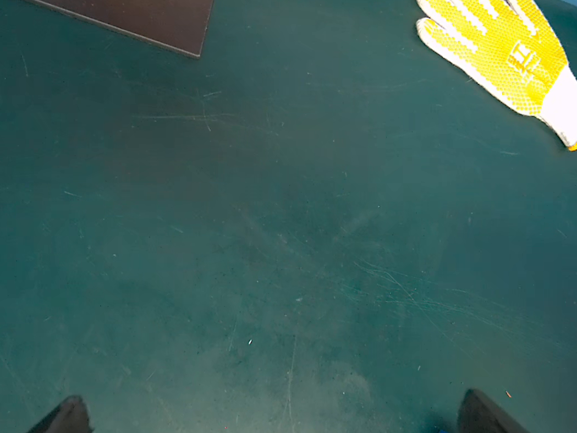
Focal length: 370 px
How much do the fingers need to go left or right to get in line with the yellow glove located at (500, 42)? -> 0.226 meters to the right
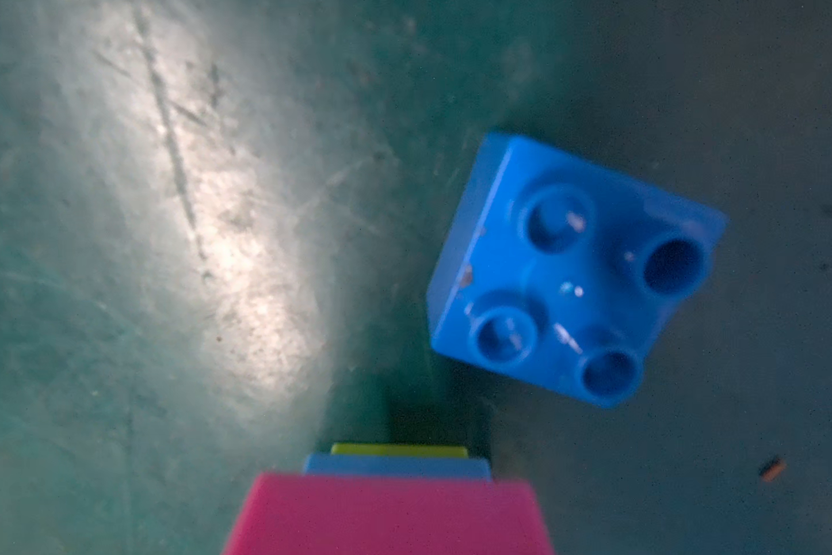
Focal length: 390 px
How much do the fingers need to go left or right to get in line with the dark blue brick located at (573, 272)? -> 0.026 meters to the right
